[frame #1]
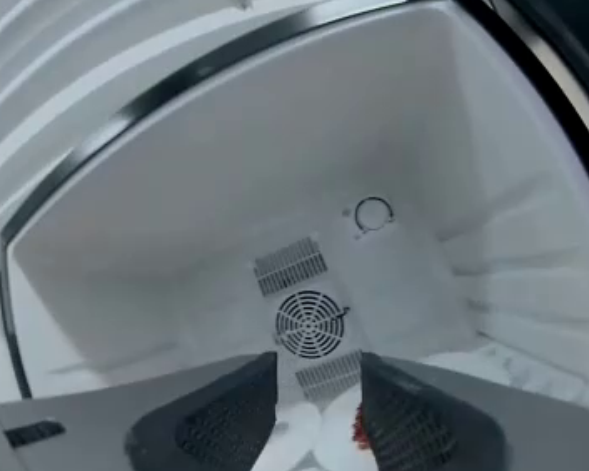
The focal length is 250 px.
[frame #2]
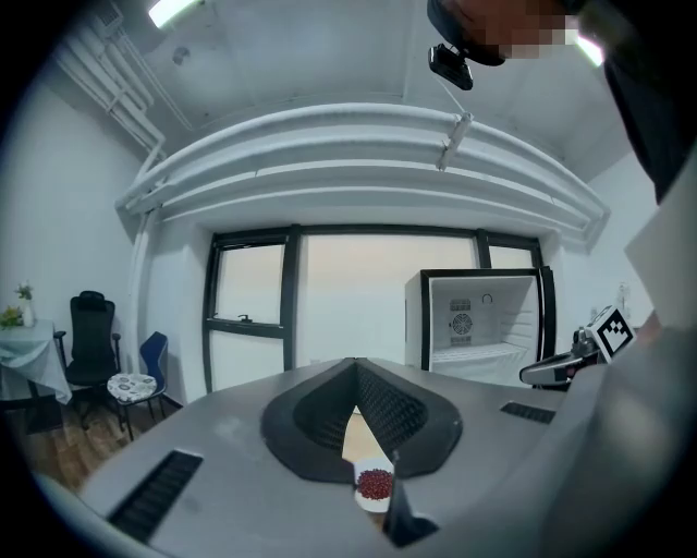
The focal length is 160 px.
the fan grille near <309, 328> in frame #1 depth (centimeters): 28
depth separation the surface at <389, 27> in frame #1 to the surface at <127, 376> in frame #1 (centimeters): 11
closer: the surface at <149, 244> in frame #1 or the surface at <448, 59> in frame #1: surface at <448, 59> in frame #1
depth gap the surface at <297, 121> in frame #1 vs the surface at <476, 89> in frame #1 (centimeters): 6
